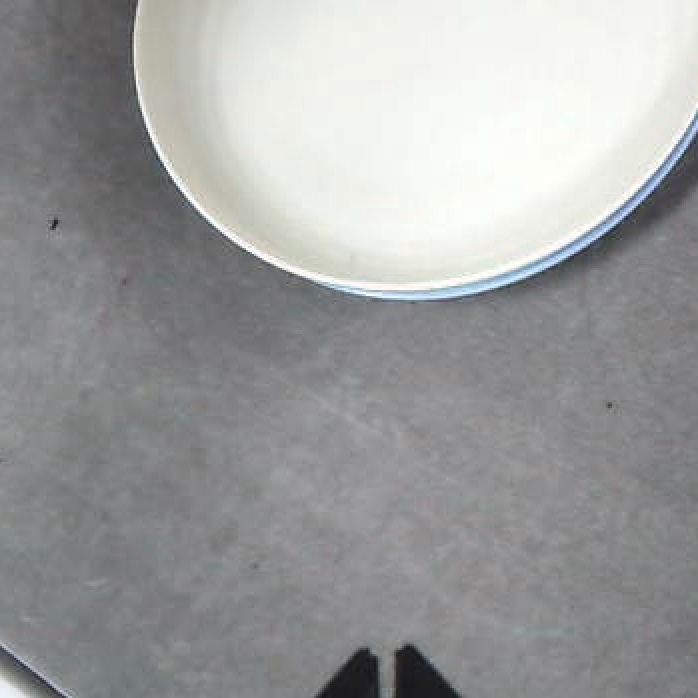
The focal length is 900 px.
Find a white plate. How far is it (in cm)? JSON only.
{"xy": [425, 113], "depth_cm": 33.3}
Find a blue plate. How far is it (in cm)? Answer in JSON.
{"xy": [677, 155], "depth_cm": 28.5}
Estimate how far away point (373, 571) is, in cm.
31.8
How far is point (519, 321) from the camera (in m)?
0.318
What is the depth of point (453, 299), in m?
0.326
